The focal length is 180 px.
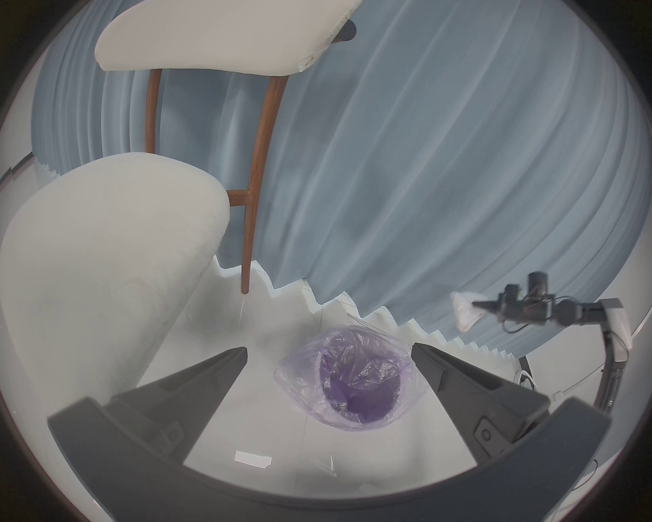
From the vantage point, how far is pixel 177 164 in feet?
0.69

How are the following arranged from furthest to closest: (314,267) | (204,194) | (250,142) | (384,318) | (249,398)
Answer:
(384,318) > (314,267) > (249,398) > (250,142) > (204,194)

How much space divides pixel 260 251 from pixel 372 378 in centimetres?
49.1

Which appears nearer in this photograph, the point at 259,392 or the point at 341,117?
the point at 341,117

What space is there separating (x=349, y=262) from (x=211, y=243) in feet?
1.20

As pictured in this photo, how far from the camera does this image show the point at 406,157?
0.31m

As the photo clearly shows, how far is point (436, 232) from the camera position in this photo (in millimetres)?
429

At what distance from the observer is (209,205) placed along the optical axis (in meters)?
0.19

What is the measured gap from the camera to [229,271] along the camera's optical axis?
0.62 meters

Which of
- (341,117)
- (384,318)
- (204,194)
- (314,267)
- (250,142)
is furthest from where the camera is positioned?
(384,318)

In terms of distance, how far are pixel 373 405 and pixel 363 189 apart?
0.50 meters

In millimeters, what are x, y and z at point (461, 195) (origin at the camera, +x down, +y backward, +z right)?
(-167, -365, 340)

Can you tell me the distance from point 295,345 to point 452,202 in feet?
2.08

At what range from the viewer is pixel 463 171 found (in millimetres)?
344

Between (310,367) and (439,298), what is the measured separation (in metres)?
0.54

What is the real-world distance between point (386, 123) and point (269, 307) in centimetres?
64.7

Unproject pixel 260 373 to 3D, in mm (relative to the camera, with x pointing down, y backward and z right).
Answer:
(329, -446, -197)

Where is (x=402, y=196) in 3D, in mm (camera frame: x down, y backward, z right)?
(-139, -345, 159)

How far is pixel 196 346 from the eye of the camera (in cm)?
40.8

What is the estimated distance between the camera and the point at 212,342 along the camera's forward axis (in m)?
0.44

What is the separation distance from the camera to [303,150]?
333mm

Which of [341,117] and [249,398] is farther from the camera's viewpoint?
[249,398]

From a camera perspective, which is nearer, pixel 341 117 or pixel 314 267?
pixel 341 117
